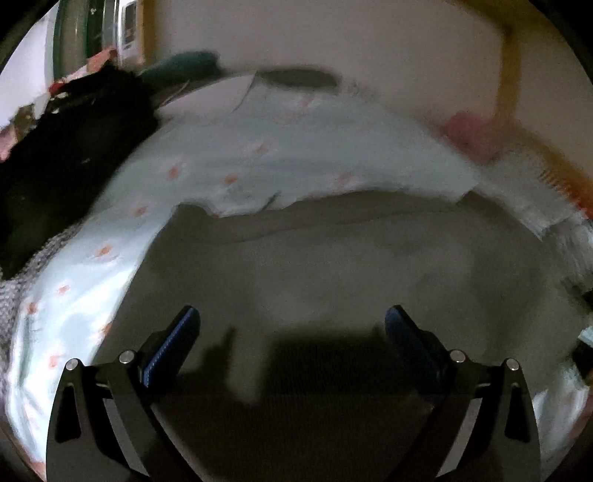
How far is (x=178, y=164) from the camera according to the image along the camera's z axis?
0.341 meters

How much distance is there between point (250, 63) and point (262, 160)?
2.707ft

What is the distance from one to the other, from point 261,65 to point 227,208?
888mm

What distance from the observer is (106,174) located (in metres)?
0.321

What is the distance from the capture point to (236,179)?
340 millimetres

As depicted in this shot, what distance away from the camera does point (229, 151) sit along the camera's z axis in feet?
1.127

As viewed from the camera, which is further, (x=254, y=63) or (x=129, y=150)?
(x=254, y=63)

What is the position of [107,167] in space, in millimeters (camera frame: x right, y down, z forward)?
(-379, -163, 322)

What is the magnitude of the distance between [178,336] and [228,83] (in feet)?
1.937

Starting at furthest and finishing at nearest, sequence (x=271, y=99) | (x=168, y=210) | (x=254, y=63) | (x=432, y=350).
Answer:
(x=254, y=63)
(x=271, y=99)
(x=168, y=210)
(x=432, y=350)

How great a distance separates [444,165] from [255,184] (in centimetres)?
39.2

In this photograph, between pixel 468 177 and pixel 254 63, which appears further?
pixel 254 63

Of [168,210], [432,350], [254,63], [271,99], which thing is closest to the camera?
[432,350]

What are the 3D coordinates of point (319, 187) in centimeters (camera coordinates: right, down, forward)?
(3.8, -9.4, 34.5)

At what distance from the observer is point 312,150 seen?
352mm

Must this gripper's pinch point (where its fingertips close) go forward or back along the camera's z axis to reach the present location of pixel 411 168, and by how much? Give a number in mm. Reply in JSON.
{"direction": "forward", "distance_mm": 243}

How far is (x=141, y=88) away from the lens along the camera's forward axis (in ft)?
1.465

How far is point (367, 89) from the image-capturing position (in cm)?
84.9

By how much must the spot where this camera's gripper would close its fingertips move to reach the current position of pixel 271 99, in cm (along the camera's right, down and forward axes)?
(-5.3, -37.0, 30.8)

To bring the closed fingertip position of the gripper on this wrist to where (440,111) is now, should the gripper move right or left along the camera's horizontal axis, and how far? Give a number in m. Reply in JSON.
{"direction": "right", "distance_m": 0.763}

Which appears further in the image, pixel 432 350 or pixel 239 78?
pixel 239 78

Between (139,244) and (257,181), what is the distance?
0.655ft

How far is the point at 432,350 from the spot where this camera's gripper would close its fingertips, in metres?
0.081

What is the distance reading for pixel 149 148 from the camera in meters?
0.350

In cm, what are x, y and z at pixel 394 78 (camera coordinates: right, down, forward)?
(47.0, -79.8, 78.0)

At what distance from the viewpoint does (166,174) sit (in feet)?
1.098

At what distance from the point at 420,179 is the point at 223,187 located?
13.81 inches
